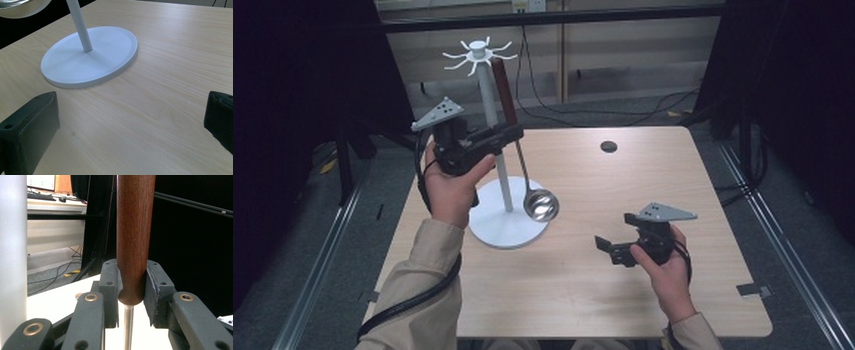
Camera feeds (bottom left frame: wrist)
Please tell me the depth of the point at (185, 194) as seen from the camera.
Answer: about 41.5 in
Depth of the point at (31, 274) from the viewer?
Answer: about 64.1 in
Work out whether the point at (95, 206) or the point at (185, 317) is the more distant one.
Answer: the point at (95, 206)
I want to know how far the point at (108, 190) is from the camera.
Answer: about 52.5 in
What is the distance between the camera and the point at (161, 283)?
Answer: about 3.1 in
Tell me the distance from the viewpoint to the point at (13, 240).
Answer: about 3.4 in
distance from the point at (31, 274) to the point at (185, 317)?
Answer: about 71.6 in
